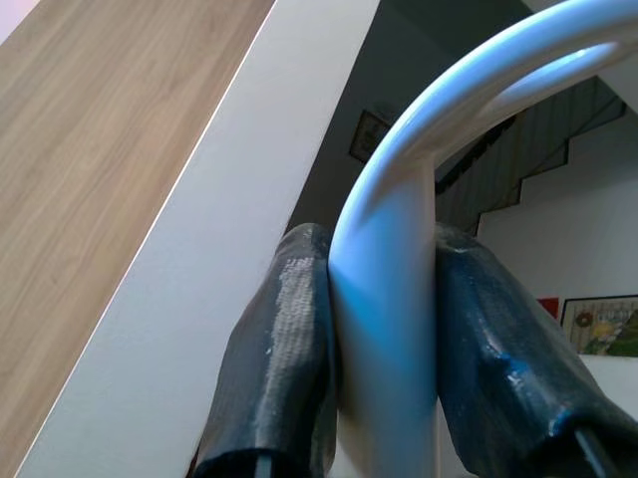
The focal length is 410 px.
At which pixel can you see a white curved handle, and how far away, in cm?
[399, 299], 6.8 cm

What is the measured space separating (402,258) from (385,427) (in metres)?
0.03

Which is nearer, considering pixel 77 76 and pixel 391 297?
pixel 391 297

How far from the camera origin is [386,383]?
70 millimetres

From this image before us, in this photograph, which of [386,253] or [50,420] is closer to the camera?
[386,253]

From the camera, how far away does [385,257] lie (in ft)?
0.22

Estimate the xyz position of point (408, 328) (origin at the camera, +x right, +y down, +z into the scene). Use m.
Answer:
(0.015, 0.017, 0.069)

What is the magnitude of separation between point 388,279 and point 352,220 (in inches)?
0.46

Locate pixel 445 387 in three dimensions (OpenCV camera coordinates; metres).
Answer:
(0.021, 0.027, 0.068)

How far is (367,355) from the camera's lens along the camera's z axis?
70 millimetres

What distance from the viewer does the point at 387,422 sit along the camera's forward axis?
0.236 ft

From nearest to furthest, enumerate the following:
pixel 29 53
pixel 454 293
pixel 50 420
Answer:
pixel 454 293 < pixel 50 420 < pixel 29 53

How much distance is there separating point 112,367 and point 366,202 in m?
0.49

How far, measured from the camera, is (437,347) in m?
0.07

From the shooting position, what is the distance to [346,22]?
0.81 metres

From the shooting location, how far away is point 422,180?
6.7 cm

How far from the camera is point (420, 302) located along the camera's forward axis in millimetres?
69
